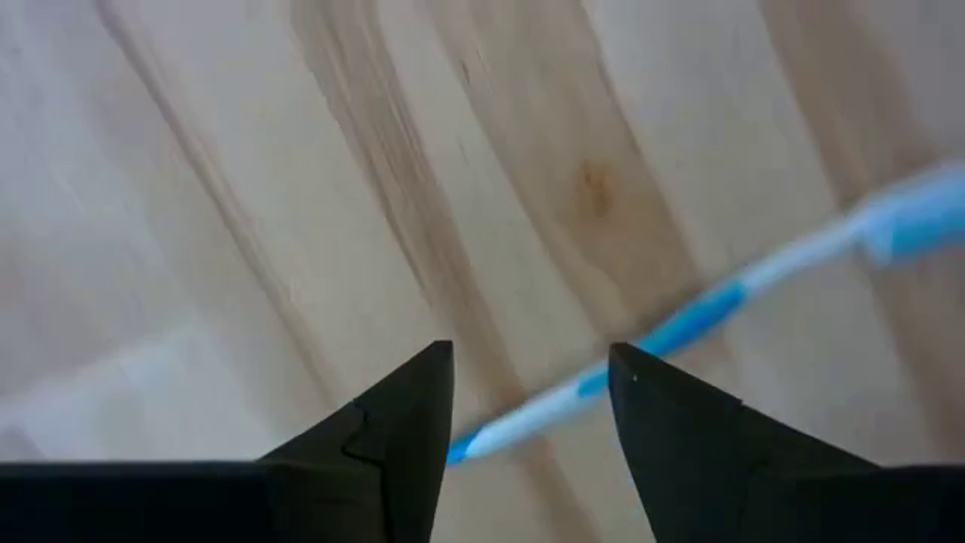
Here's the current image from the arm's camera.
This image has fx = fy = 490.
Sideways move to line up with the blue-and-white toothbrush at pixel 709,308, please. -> 0.064 m right
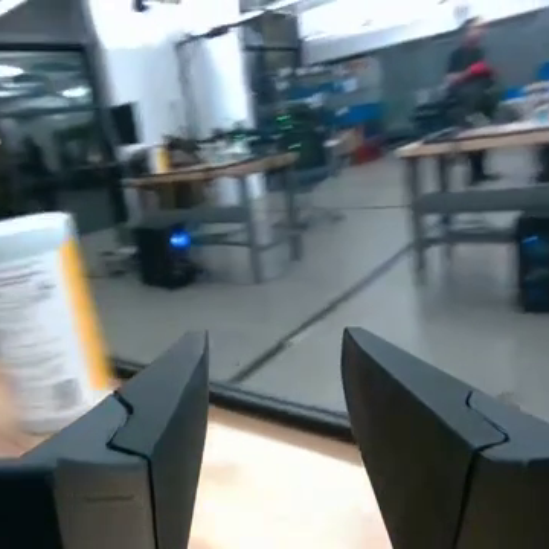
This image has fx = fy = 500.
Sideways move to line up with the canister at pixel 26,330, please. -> 0.212 m left
